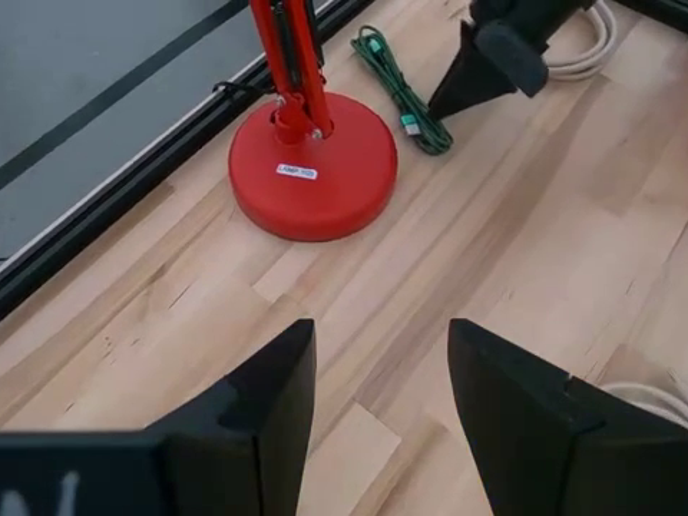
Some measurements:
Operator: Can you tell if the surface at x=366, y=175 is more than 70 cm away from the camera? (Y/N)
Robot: N
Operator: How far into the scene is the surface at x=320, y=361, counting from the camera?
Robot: I'd estimate 34.7 cm.
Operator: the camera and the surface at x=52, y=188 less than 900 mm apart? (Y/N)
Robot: N
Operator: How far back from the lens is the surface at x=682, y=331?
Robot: Depth: 36.2 cm.
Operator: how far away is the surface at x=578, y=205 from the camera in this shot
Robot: Approximately 41.2 cm.
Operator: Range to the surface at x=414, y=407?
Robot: 33.3 cm, roughly.
